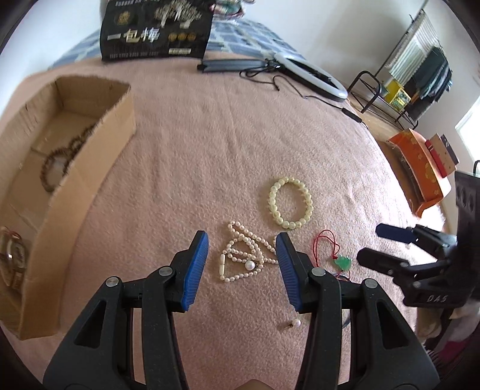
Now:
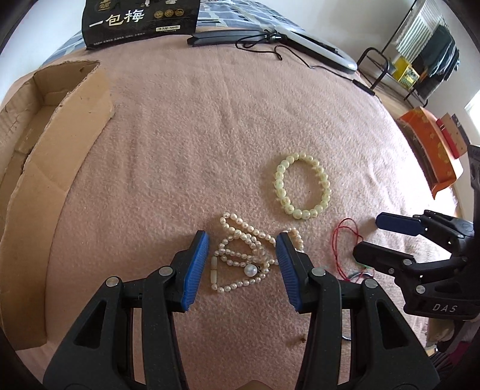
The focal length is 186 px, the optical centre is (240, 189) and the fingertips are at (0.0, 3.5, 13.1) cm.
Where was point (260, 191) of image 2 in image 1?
[257, 206]
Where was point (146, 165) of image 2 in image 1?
[167, 179]
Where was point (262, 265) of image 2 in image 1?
[258, 262]
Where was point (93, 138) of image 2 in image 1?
[118, 151]
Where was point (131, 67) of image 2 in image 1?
[147, 86]
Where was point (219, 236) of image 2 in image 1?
[227, 238]
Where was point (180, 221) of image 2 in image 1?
[196, 225]
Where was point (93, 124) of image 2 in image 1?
[121, 140]
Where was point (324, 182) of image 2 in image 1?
[308, 201]
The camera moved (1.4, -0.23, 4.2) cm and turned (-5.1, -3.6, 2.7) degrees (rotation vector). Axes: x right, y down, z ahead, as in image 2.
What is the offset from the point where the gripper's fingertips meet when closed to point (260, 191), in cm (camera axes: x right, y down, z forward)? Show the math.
In image 1: (257, 206)
Lens distortion: small
Corrected for the turn = (257, 206) rotated by (5.1, 3.6, -2.7) degrees = (269, 188)
Disparity in x = 269 - 260 = 9 px, too small to triangulate
Depth by eye ≈ 14.6 cm
Right of the camera = (x - centre x) · depth / focal length = (260 - 240) · 14.6 / 186 = 1.6 cm
Down from the camera = (y - centre y) · depth / focal length = (191 - 189) · 14.6 / 186 = 0.2 cm
From the fingertips = (right, down, depth) - fingertips = (1.6, 0.2, 14.6) - (0.0, 3.5, 13.1) = (1.6, -3.3, 1.5) cm
Between the fingers? no
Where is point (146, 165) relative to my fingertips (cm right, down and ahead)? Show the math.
In image 1: (167, 179)
Lens distortion: too large to triangulate
Depth by eye ≈ 13.4 cm
Right of the camera ≈ -7.6 cm
Down from the camera ≈ -1.9 cm
From the fingertips = (right, down, depth) - fingertips = (-7.6, -1.9, 13.4) - (0.0, 3.5, 13.1) = (-7.6, -5.4, 0.3) cm
Between the fingers? no
